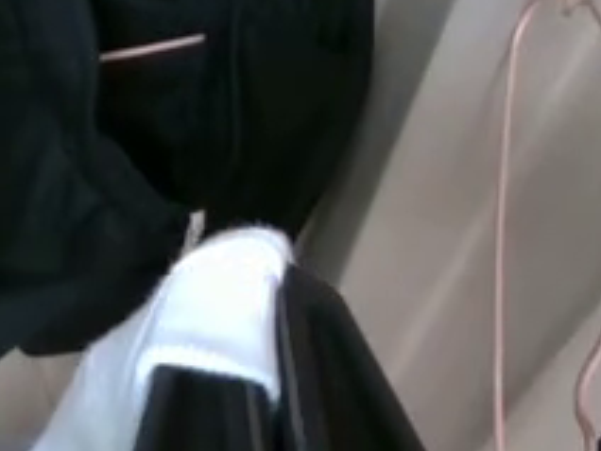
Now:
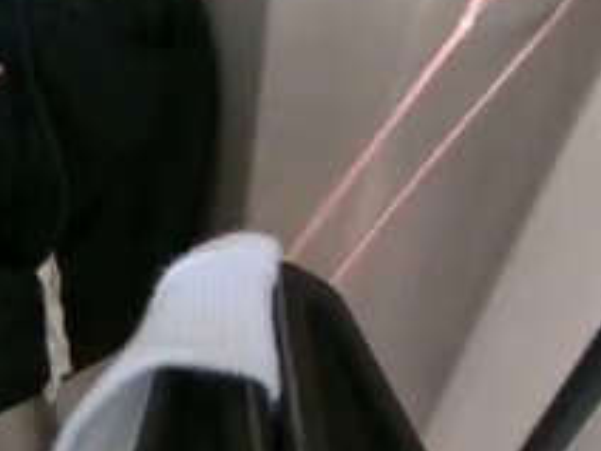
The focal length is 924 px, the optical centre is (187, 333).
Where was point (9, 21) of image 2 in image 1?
[223, 0]
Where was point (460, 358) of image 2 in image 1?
[522, 395]
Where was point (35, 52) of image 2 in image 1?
[240, 29]
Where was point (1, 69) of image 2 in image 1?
[203, 38]
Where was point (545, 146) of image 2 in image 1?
out of view
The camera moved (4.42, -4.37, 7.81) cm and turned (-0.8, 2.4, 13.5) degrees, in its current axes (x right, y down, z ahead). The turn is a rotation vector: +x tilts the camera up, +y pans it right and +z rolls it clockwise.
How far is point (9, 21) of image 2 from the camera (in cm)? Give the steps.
Same point in image 1: (223, 0)
Lens distortion: small
Corrected for the turn = (223, 0) rotated by (0.8, -2.4, -13.5) degrees = (104, -10)
Shift in x = 104 − 9 = 95 px
Pixels from centre = 104 − 187 = -83 px
Depth = (focal length × move right − pixels from centre × move ahead) / shift = (924 × 4.42 − (-83) × 7.81) / 95 = (4084.08 − (-648.23)) / 95 = 4732.31 / 95 = 49.8 cm
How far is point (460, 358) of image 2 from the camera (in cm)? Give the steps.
Same point in image 1: (522, 395)
Lens distortion: small
Corrected for the turn = (522, 395) rotated by (0.8, -2.4, -13.5) degrees = (483, 307)
Shift in y = 307 − 358 = -51 px
Pixels from centre = 307 − 333 = -26 px
Depth = (focal length × move down − pixels from centre × move ahead) / shift = (924 × (-4.37) − (-26) × 7.81) / (-51) = (-4037.88 − (-203.06)) / (-51) = -3834.82 / (-51) = 75.2 cm
